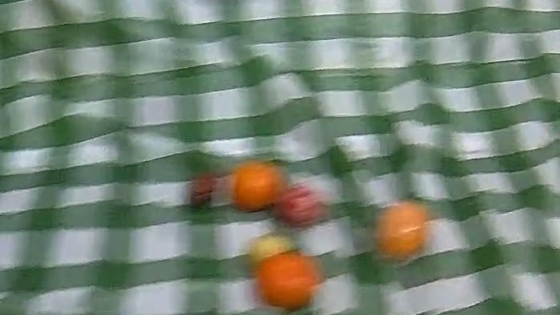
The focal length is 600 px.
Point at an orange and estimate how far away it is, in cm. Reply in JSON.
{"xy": [286, 276], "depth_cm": 35.9}
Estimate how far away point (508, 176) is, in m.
0.449
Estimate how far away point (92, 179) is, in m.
0.473
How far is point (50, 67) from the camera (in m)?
0.535
